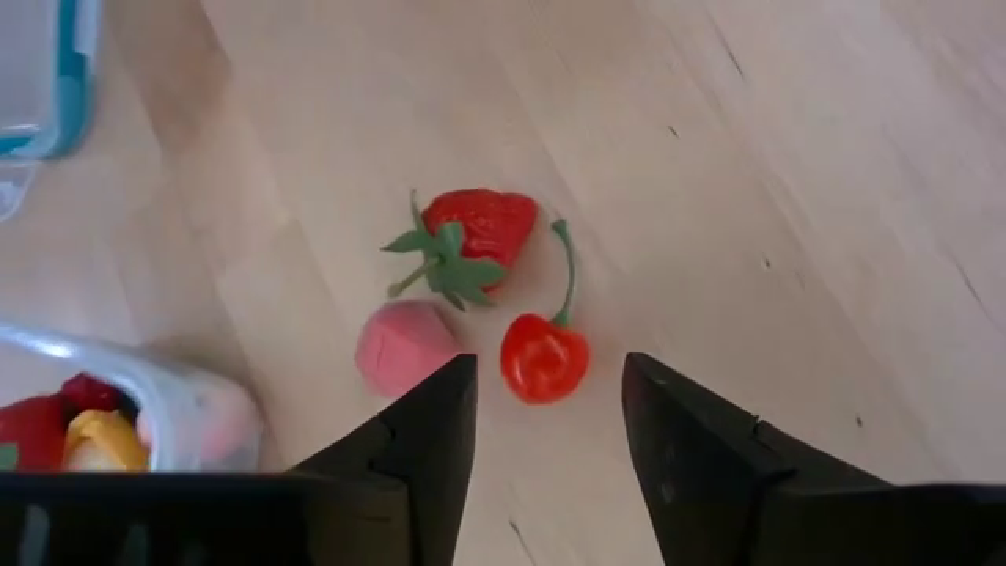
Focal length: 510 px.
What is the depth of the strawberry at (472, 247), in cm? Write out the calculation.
Real size ≈ 3.4 cm
Opposite edges: (401, 235), (517, 256)
Size in pixels = sqrt((517 - 401)^2 + (256 - 235)^2) = 118 px
Distance from the camera = focal length * real size / size in pixels = 510 * 3.4 / 118 = 14.7 cm
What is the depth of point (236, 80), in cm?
20.1
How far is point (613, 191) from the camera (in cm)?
15.3
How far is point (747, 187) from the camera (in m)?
0.141
